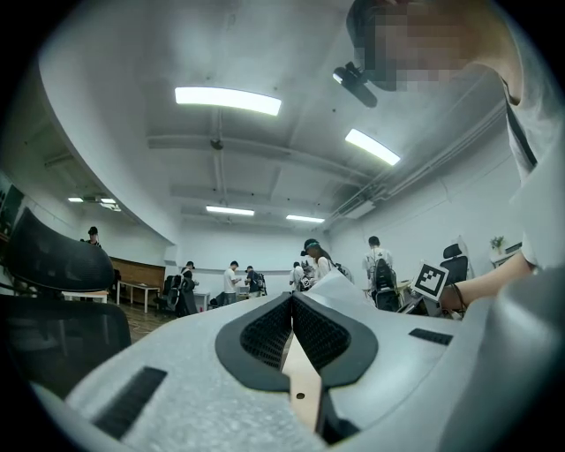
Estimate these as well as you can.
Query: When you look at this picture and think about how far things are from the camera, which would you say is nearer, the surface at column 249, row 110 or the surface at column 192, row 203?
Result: the surface at column 249, row 110
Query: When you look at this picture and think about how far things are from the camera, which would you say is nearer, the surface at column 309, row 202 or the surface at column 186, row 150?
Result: the surface at column 186, row 150
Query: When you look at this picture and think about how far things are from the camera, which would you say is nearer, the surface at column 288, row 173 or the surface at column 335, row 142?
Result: the surface at column 335, row 142
